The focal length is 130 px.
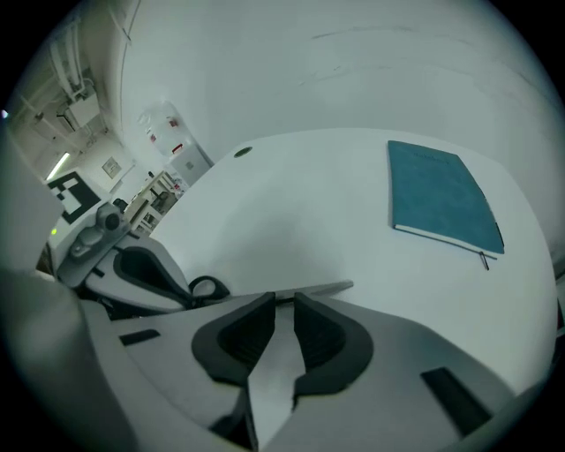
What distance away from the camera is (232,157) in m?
0.418

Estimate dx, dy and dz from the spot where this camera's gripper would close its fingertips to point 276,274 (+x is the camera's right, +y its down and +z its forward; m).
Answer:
(0.001, -0.003, 0.027)

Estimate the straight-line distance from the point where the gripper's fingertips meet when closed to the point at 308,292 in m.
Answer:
0.039

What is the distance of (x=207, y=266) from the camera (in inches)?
6.67

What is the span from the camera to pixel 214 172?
15.31 inches

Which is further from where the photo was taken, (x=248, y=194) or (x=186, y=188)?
(x=186, y=188)

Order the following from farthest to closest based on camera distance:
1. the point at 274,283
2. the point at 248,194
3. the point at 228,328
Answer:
the point at 248,194
the point at 274,283
the point at 228,328

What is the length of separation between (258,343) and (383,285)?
111 millimetres

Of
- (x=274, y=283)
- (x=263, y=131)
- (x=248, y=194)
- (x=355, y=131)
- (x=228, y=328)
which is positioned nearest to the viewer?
(x=228, y=328)

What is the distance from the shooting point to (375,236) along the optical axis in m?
0.122

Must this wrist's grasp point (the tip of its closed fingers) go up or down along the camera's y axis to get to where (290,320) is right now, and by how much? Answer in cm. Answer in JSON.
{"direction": "down", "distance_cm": 3.0}

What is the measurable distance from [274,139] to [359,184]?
0.349 m

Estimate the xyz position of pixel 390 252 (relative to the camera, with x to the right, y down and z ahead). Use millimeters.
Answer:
(104, 26, 107)

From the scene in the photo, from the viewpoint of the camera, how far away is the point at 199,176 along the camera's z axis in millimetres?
1068

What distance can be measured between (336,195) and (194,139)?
4.350 ft

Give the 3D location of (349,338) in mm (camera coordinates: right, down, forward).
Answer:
(28, 47, 42)

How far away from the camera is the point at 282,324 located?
0.335ft

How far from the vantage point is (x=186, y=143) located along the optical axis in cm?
91.3

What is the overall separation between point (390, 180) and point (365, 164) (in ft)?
0.177

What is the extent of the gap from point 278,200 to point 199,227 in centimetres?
16.3

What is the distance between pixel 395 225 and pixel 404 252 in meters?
0.029

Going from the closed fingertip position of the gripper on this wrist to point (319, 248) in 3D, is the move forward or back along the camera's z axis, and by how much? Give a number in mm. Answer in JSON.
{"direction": "forward", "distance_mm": 29}

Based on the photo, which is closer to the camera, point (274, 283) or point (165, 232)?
point (274, 283)

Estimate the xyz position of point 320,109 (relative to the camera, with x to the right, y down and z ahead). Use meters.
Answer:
(0.152, -0.470, 0.430)

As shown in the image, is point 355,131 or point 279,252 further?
point 355,131

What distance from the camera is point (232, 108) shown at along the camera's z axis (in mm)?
568

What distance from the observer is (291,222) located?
16.8 cm
